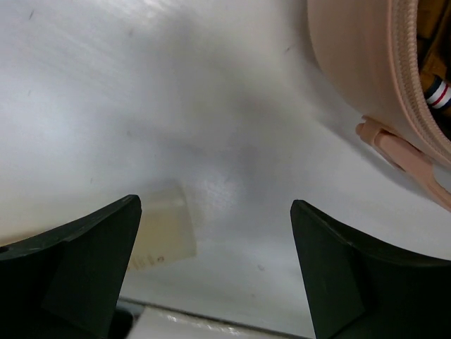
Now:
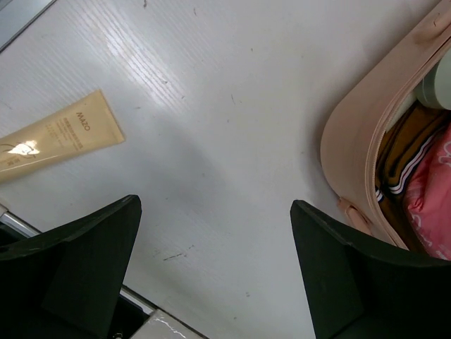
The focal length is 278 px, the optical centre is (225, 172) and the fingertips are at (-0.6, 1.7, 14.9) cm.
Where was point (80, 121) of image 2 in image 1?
out of view
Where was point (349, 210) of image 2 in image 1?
[379, 139]
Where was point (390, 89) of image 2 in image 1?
out of view
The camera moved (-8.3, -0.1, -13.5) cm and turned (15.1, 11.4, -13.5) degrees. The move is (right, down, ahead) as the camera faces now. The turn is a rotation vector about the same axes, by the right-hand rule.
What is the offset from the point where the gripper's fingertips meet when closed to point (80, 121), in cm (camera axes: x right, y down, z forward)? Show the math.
Same point in image 1: out of view, so can't triangulate
Depth: about 26.0 cm
Right of the camera: about -13.7 cm
Down from the camera: about -4.7 cm
Offset = (right, down, depth) - fingertips = (-13.7, -4.7, 26.0) - (-0.6, 1.7, 14.9) = (-13.1, -6.4, 11.1) cm
Between the fingers? no
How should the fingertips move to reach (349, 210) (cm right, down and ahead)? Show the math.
Same point in image 1: (379, 139)
Lens distortion: small
Corrected for the turn = (379, 139) rotated by (-15.1, -11.4, 13.5) degrees = (310, 240)
Disparity in x = 310 - 349 = -39 px
Pixels from centre = 310 - 225 = 85 px
Depth = (focal length * move right - pixels from centre * move ahead) / disparity = (278 * (-8.3) - 85 * (-13.5)) / (-39) = (-2307.4 - (-1147.5)) / (-39) = -1159.9 / (-39) = 29.7 cm
Right of the camera = (x - centre x) * depth / focal length = (349 - 225) * 29.7 / 278 = 13.2 cm
Down from the camera = (y - centre y) * depth / focal length = (210 - 172) * 29.7 / 278 = 4.1 cm
Offset = (right, down, depth) - fingertips = (13.2, 4.1, 29.7) - (-0.6, 1.7, 14.9) = (13.8, 2.4, 14.8) cm
Between the fingers? no
